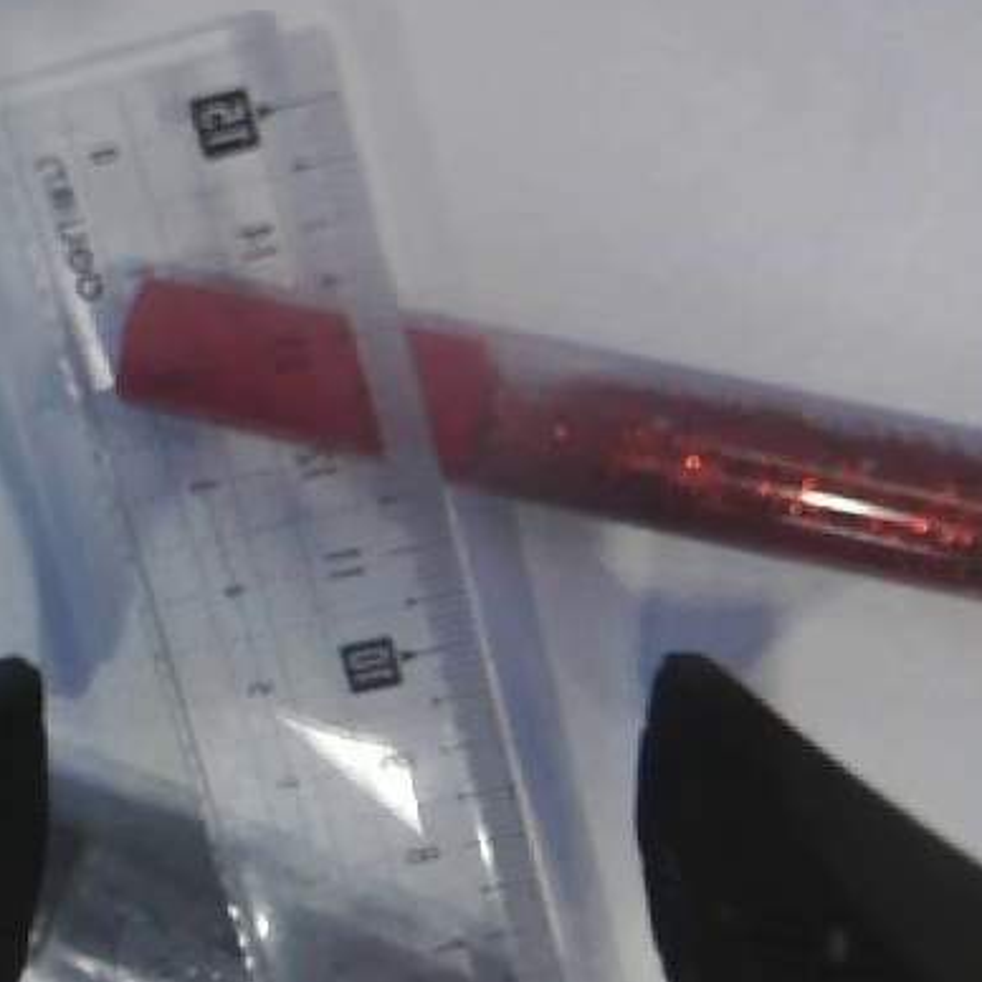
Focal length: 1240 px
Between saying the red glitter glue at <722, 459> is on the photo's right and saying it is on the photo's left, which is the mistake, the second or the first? the second
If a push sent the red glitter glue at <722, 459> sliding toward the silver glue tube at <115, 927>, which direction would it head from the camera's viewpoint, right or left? left
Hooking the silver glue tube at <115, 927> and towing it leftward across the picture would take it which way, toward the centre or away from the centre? away from the centre
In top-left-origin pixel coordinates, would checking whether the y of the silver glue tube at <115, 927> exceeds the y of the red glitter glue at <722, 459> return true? yes
